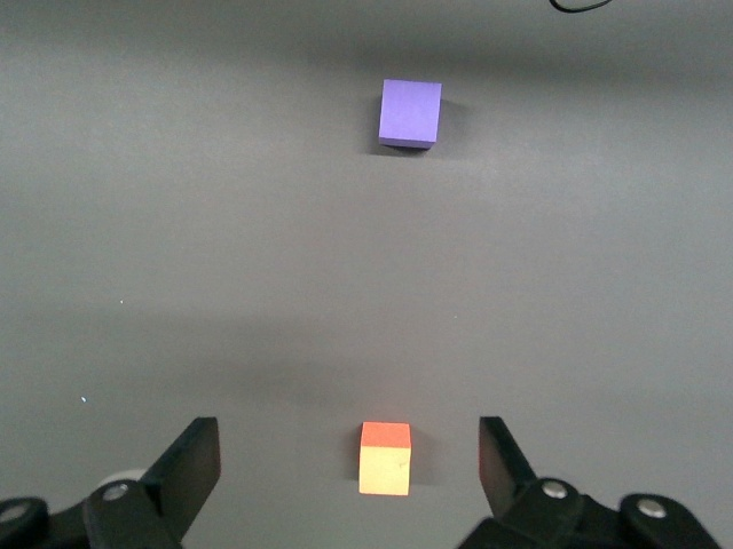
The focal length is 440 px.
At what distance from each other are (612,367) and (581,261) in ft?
0.47

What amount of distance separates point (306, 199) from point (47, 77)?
34.6 cm

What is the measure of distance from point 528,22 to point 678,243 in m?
0.32

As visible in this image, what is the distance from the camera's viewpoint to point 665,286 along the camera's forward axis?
539 mm

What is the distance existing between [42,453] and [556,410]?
0.70m

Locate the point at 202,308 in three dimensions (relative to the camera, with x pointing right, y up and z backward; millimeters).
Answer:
(-216, -41, -570)

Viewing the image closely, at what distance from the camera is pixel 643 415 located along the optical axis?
1.858 feet

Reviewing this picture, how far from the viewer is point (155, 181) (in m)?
0.55

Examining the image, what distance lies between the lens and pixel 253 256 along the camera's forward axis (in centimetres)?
55.6

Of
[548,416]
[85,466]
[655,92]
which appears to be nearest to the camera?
[655,92]

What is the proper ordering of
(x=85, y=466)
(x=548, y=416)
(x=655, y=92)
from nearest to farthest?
(x=655, y=92) → (x=548, y=416) → (x=85, y=466)

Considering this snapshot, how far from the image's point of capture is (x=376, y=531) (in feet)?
2.00

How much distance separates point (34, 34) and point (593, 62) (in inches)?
25.91

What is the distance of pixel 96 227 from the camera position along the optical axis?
0.56 meters

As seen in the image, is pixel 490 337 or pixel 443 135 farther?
pixel 490 337

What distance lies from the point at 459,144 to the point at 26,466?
2.398 feet

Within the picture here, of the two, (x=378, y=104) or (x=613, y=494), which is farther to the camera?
(x=613, y=494)

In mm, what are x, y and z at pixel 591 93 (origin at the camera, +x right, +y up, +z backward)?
(257, 212, -509)

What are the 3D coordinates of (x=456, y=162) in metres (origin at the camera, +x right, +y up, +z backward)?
(0.103, 0.135, -0.528)

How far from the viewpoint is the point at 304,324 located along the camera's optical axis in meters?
0.57

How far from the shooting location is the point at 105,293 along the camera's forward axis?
0.57 meters

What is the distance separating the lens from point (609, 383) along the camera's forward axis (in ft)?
1.84
